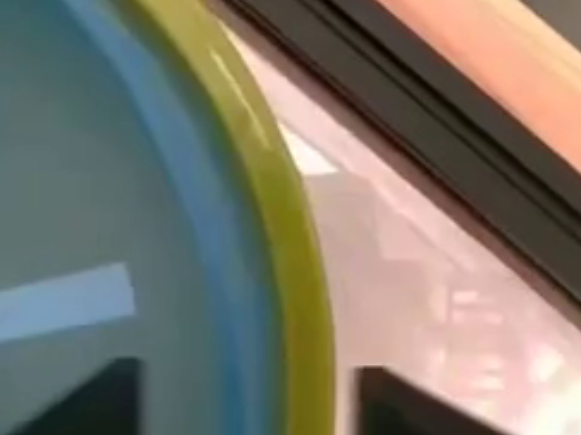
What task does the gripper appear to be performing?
Apparently grasping a bowl's rim

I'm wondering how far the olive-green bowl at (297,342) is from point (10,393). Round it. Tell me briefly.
Just about 8 cm.

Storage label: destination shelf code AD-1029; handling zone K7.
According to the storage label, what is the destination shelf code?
AD-1029

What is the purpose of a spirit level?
A spirit level shows whether a surface is perfectly horizontal or vertical.

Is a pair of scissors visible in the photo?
No, it is not.

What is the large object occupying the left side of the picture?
A round, bowl-like dish with a yellow-green rim

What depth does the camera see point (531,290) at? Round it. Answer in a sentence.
The depth is 22 cm.

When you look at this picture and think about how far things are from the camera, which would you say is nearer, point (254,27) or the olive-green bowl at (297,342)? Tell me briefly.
The olive-green bowl at (297,342), it seems.

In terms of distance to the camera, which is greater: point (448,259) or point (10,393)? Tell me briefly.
Point (448,259).

